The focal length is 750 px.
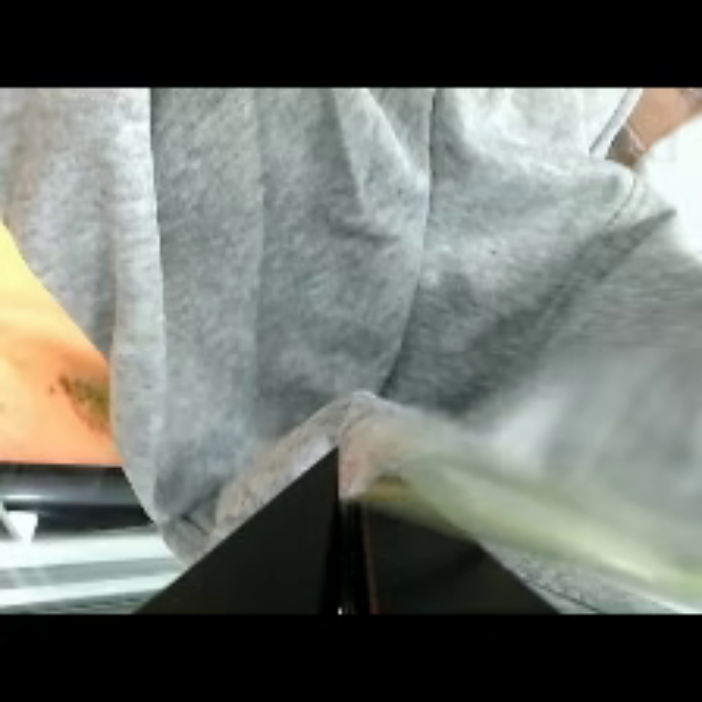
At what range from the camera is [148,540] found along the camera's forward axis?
0.322 metres

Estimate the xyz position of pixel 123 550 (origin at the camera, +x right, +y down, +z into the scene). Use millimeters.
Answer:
(-85, 79, 316)

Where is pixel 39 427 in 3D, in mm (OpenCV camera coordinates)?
(-103, 23, 268)

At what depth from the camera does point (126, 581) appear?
12.79 inches

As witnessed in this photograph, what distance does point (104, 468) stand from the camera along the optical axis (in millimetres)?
292

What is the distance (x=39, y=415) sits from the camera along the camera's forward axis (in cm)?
26.6

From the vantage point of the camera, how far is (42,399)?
264mm

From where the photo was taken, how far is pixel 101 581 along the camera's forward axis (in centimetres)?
31.6

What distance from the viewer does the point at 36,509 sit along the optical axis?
28.0 centimetres

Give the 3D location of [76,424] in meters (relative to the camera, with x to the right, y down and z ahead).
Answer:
(-0.092, 0.023, 0.276)

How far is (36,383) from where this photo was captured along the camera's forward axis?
260mm

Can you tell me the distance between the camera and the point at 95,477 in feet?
0.954
